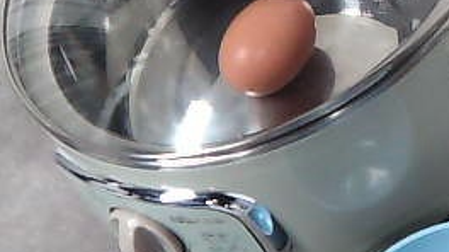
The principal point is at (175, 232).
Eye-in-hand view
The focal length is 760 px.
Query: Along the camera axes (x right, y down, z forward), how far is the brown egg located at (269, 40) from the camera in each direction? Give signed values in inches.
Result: [1.8, -3.8, 15.0]
